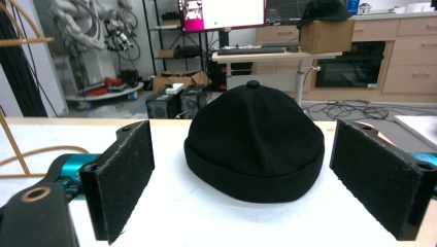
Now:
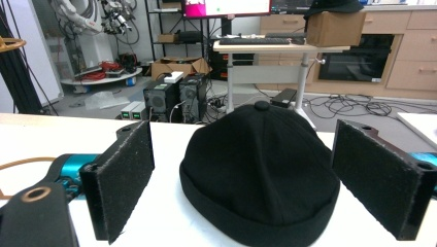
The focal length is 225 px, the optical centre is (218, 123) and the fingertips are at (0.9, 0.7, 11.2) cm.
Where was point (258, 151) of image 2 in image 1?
[251, 118]
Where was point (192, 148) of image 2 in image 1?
[194, 126]
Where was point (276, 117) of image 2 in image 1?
[265, 93]
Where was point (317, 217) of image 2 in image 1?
[304, 171]
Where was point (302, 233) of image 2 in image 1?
[291, 183]
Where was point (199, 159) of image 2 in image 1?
[201, 133]
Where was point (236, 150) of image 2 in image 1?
[232, 121]
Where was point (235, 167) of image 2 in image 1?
[232, 135]
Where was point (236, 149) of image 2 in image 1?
[232, 120]
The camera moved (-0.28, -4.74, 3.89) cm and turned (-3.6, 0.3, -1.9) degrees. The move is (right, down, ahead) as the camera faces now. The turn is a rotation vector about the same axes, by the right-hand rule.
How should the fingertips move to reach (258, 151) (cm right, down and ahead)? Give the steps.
Same point in image 1: (251, 118)
Lens distortion: small
Without the rotation = (251, 118) rotated by (3.6, -0.3, 1.9) degrees = (250, 105)
Disparity in y = 105 - 151 = -46 px
Pixels from centre = 105 - 123 = -18 px
Depth = (focal length * move down - pixels from centre * move ahead) / disparity = (225 * (-4.74) - (-18) * 3.89) / (-46) = (-1066.5 - (-70.02)) / (-46) = -996.48 / (-46) = 21.7 cm
Right of the camera = (x - centre x) * depth / focal length = (258 - 218) * 21.7 / 225 = 3.9 cm
Down from the camera = (y - centre y) * depth / focal length = (151 - 123) * 21.7 / 225 = 2.7 cm
Offset = (right, down, depth) - fingertips = (3.9, 2.7, 21.7) - (0.9, 0.7, 11.2) = (3.0, 2.0, 10.5) cm
Between the fingers? no
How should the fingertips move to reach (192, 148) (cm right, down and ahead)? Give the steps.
Same point in image 1: (194, 126)
Lens distortion: small
Without the rotation = (194, 126) rotated by (3.6, -0.3, 1.9) degrees = (193, 111)
Disparity in y = 111 - 148 = -37 px
Pixels from centre = 111 - 123 = -12 px
Depth = (focal length * move down - pixels from centre * move ahead) / disparity = (225 * (-4.74) - (-12) * 3.89) / (-37) = (-1066.5 - (-46.68)) / (-37) = -1019.82 / (-37) = 27.6 cm
Right of the camera = (x - centre x) * depth / focal length = (192 - 218) * 27.6 / 225 = -3.2 cm
Down from the camera = (y - centre y) * depth / focal length = (148 - 123) * 27.6 / 225 = 3.1 cm
Offset = (right, down, depth) - fingertips = (-3.2, 3.1, 27.6) - (0.9, 0.7, 11.2) = (-4.1, 2.4, 16.4) cm
Between the fingers? no
